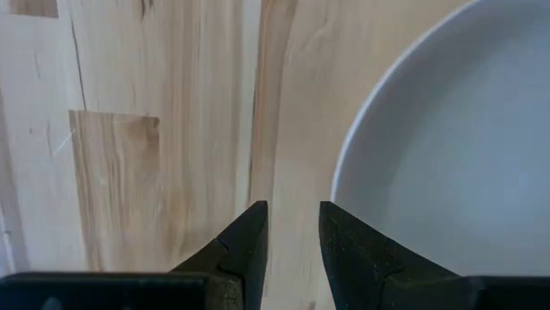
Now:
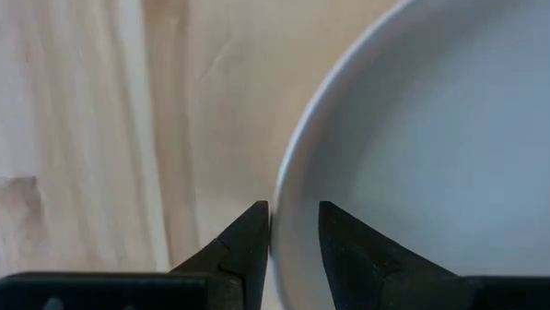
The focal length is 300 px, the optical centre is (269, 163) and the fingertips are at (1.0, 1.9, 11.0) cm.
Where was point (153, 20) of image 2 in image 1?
[270, 1]
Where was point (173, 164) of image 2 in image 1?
[264, 122]
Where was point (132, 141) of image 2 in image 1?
[236, 96]
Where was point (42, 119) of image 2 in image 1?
[172, 72]
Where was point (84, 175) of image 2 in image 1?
[194, 121]
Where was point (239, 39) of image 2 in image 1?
[333, 24]
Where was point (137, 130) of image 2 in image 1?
[242, 88]
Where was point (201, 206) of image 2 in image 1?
[279, 163]
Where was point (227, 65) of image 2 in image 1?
[320, 45]
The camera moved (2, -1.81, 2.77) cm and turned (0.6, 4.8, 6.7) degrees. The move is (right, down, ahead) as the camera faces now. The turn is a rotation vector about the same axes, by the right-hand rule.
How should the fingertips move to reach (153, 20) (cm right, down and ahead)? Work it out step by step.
Match in image 1: (270, 1)
Lens distortion: small
Corrected for the turn = (270, 1) rotated by (-0.6, -4.8, -6.7) degrees = (226, 7)
Parallax in x = 226 − 153 = 73 px
Pixels from centre = 226 − 269 = -43 px
Depth = (focal length × move right − pixels from centre × move ahead) / parallax = (300 × 2 − (-43) × 2.77) / 73 = (600 − (-119.11)) / 73 = 719.11 / 73 = 9.9 cm
Right of the camera = (x − centre x) × depth / focal length = (153 − 269) × 9.9 / 300 = -3.8 cm
Down from the camera = (y − centre y) × depth / focal length = (20 − 163) × 9.9 / 300 = -4.7 cm
From the fingertips = (right, down, depth) − fingertips = (-3.8, -4.7, 9.9) − (1.0, 1.9, 11.0) = (-4.8, -6.6, -1.1) cm
Between the fingers? no
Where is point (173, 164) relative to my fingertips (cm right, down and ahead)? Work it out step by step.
Match in image 1: (264, 122)
Lens distortion: small
Corrected for the turn = (264, 122) rotated by (-0.6, -4.8, -6.7) degrees = (234, 127)
Parallax in x = 234 − 173 = 61 px
Pixels from centre = 234 − 269 = -35 px
Depth = (focal length × move right − pixels from centre × move ahead) / parallax = (300 × 2 − (-35) × 2.77) / 61 = (600 − (-96.95)) / 61 = 696.95 / 61 = 11.4 cm
Right of the camera = (x − centre x) × depth / focal length = (173 − 269) × 11.4 / 300 = -3.6 cm
Down from the camera = (y − centre y) × depth / focal length = (164 − 163) × 11.4 / 300 = 0.0 cm
From the fingertips = (right, down, depth) − fingertips = (-3.6, 0.0, 11.4) − (1.0, 1.9, 11.0) = (-4.6, -1.9, 0.4) cm
Between the fingers? maybe
